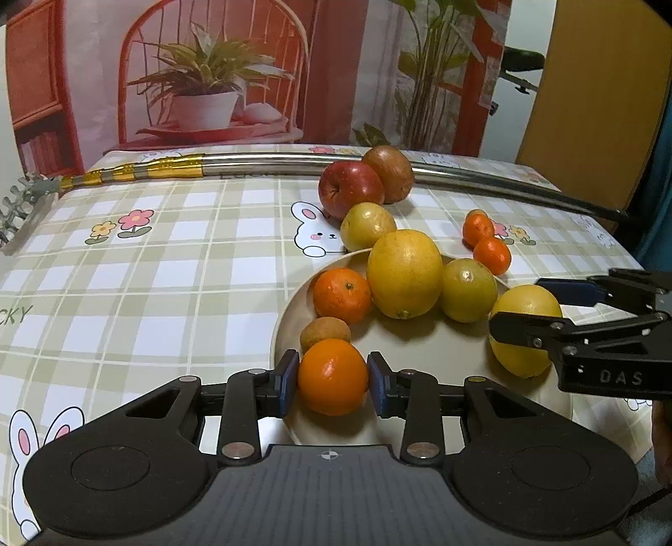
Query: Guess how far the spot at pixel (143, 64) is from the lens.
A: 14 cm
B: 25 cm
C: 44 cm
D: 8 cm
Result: C
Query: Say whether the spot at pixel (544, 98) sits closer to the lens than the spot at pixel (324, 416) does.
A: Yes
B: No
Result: B
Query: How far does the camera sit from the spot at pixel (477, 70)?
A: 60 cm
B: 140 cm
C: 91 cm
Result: A
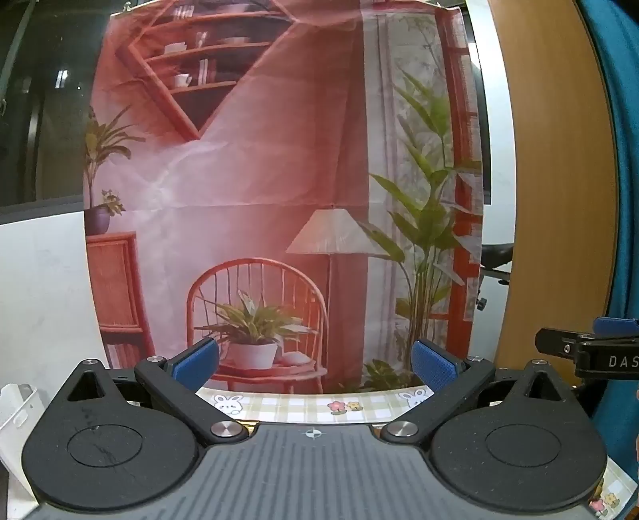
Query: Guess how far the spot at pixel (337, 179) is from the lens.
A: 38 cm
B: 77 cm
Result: B
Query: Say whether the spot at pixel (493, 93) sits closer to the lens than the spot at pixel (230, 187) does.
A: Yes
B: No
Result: B
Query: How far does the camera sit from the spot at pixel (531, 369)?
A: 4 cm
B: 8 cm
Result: B
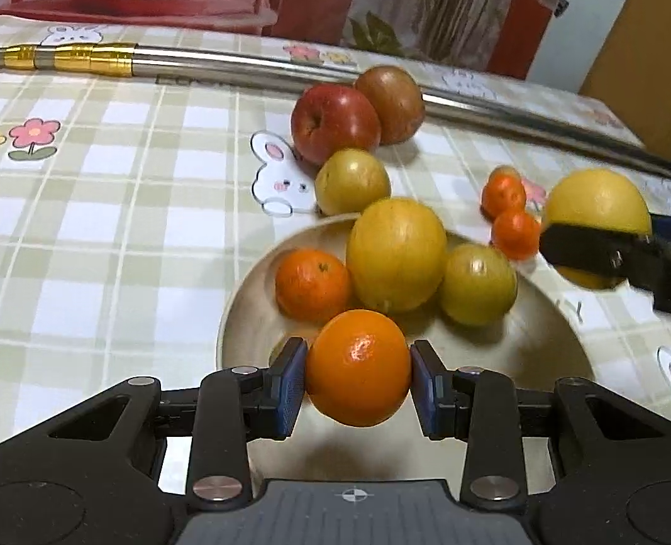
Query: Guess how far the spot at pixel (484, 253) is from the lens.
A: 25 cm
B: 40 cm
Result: A
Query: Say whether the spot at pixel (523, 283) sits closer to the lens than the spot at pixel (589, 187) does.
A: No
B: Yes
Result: A
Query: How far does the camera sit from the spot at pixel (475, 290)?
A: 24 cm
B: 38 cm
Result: A
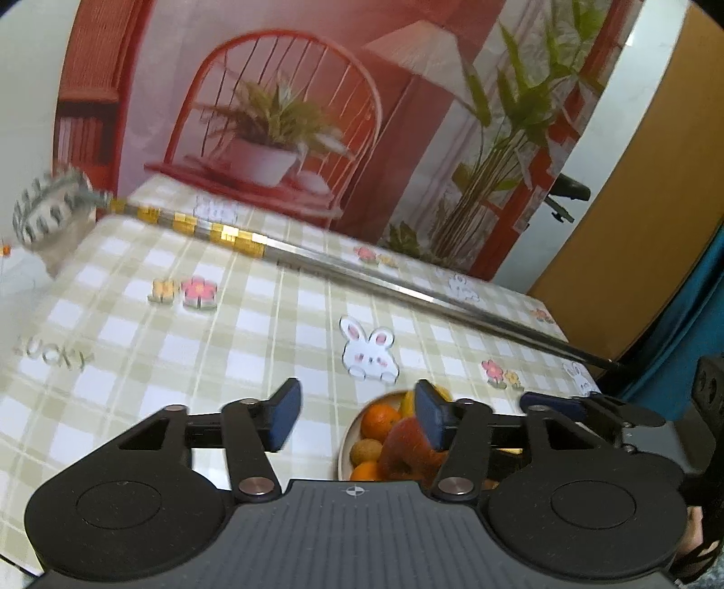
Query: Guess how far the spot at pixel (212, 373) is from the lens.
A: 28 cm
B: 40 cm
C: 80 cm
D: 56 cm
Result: A
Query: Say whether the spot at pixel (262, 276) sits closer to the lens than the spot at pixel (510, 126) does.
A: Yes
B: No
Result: A
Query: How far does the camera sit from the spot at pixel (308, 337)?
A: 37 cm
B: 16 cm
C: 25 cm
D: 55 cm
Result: A
